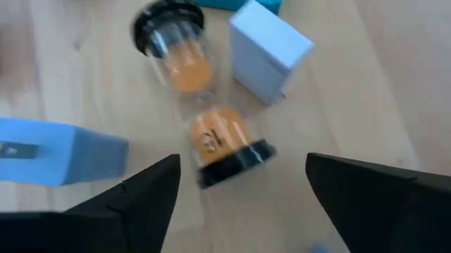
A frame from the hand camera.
> Scanning this photo from top to bottom, which of the blue block at 82,154 or the orange sand timer do you reach last?
the blue block
> Seen from the camera, which direction should I sweep my arm to get from the orange sand timer over to the blue block at 82,154: right or left?
left
> A gripper heading camera-right to come level with the orange sand timer halts here. Which error is this, stopped short or overshot?
overshot
